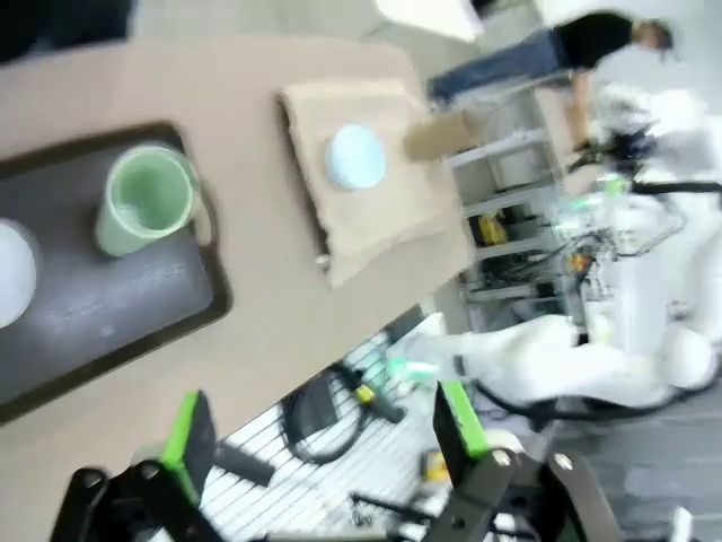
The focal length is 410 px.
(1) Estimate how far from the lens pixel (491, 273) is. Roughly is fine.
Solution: 264 cm.
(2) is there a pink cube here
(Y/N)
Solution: N.
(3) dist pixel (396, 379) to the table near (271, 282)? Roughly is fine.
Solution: 50 cm.
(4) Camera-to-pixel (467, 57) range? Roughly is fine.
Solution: 320 cm.
